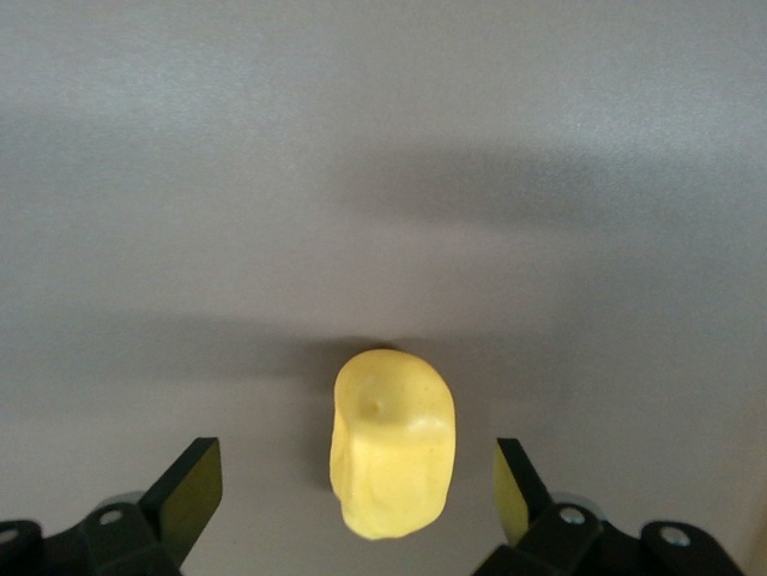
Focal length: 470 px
the oblong yellow-orange potato seen at column 392, row 450, width
Approximately 5.6cm

Estimate the actual length of the oblong yellow-orange potato seen at column 392, row 450.
Approximately 8.2cm

Compute the depth of the oblong yellow-orange potato seen at column 392, row 450 in camera coordinates.
Approximately 19.3cm

